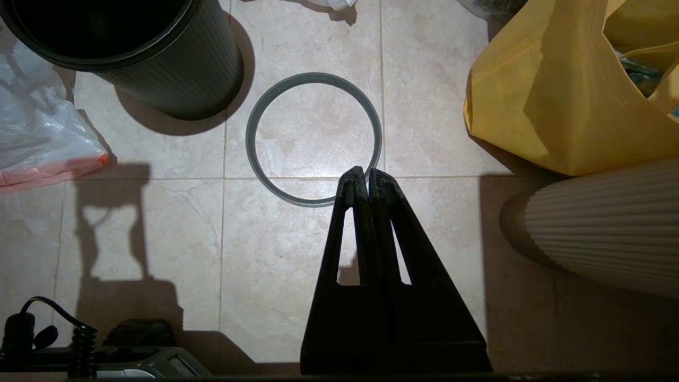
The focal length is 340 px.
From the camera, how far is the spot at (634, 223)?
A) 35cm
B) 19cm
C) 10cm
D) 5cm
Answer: A)
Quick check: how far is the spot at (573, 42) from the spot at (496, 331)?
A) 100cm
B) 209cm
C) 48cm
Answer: C)
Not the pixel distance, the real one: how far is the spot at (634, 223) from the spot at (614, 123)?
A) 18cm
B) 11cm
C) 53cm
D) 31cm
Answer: B)
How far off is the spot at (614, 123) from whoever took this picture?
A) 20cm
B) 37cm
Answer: B)
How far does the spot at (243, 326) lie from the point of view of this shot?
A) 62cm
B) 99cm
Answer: A)
